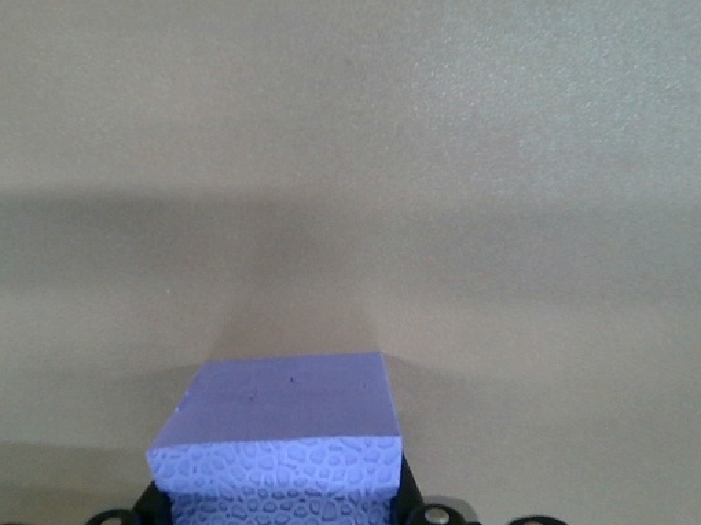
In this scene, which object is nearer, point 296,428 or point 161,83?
point 296,428

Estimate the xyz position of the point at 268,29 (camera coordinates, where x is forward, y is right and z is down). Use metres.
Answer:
(0.156, -0.024, -0.069)

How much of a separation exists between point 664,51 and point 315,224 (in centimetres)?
11.5

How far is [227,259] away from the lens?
0.169 m

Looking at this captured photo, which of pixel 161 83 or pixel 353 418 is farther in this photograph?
pixel 161 83

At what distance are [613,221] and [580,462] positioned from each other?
8.4 centimetres

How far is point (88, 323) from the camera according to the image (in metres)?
0.172

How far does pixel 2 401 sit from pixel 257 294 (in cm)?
9.9

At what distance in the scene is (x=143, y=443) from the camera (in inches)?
7.14

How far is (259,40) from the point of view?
15.7 centimetres

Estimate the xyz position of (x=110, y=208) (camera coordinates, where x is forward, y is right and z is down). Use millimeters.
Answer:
(165, -76, -17)

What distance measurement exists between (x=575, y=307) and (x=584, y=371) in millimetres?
23

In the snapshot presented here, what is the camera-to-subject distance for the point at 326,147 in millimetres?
163

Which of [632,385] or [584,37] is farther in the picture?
[632,385]

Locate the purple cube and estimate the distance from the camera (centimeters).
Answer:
[281,470], 12.3 centimeters

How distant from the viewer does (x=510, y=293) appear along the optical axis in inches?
6.85

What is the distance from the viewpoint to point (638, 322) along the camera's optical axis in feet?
0.582

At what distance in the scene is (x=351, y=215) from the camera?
0.548ft
